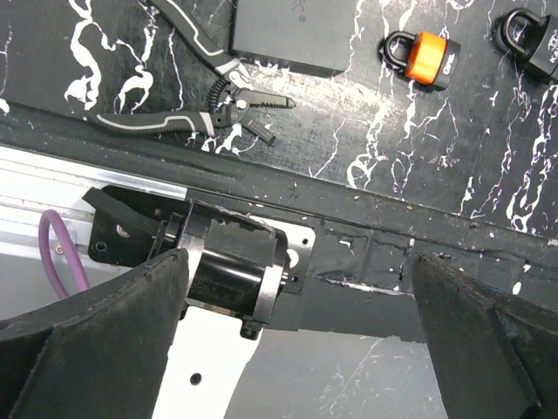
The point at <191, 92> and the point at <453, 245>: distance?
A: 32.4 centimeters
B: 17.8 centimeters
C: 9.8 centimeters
A
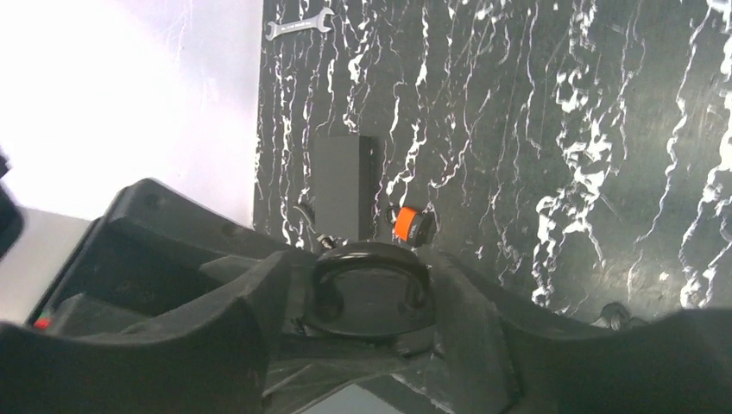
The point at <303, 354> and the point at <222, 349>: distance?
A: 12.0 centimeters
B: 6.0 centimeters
B
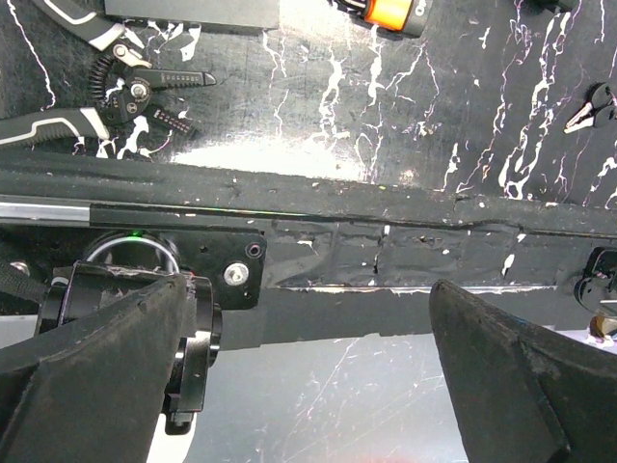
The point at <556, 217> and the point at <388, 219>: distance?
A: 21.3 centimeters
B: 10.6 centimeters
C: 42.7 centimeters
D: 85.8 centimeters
A
